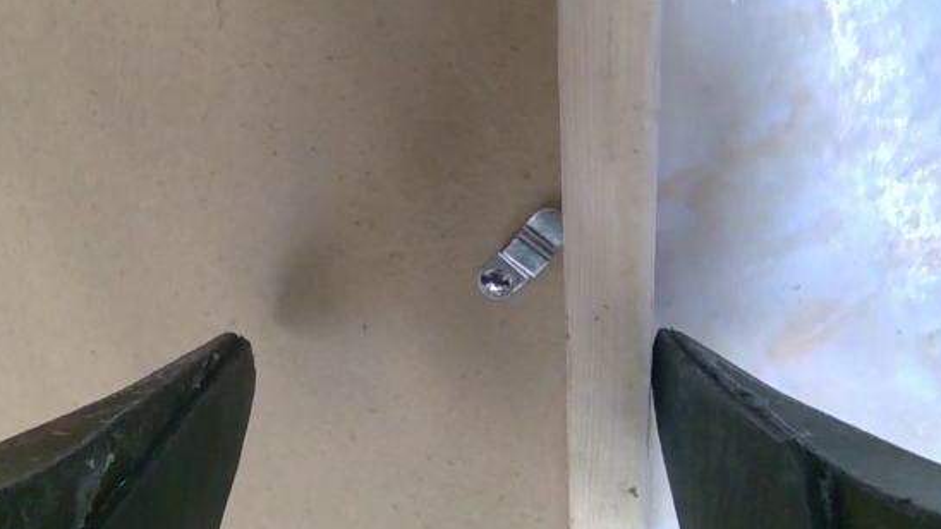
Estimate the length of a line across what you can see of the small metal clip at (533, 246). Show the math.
Real size ≈ 2.4 cm
Endpoints: (486, 296), (561, 217)
Apparent size = √((561 − 486)² + (296 − 217)²) = 109 px
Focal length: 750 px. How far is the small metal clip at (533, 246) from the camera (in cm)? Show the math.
Distance = focal length × real size ÷ apparent size = 750 × 2.4 ÷ 109 = 16.5 cm
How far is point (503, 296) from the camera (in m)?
0.159
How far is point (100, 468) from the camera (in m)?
0.086
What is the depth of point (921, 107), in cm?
13.1
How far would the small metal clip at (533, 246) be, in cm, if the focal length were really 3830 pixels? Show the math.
Distance = focal length × real size ÷ apparent size = 3830 × 2.4 ÷ 109 = 84.3 cm
